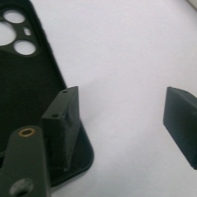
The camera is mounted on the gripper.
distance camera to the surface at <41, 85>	150 millimeters
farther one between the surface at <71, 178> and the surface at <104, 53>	The surface at <104, 53>
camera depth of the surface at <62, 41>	182 millimeters
